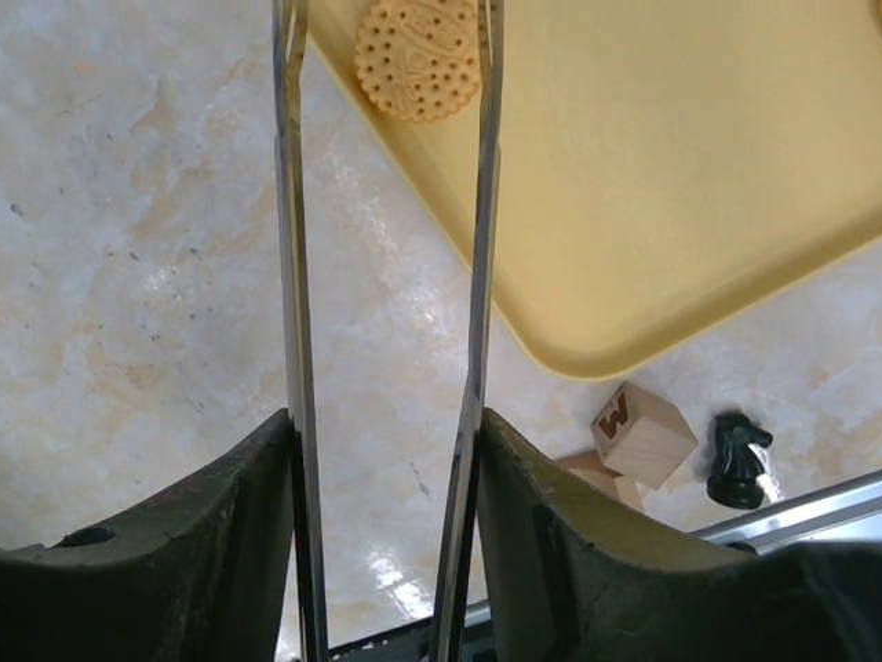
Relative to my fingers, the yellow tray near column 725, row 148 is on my right.
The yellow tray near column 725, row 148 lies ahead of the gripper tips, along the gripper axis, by 12.2 centimetres.
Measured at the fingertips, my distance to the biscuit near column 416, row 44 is 14.3 centimetres.
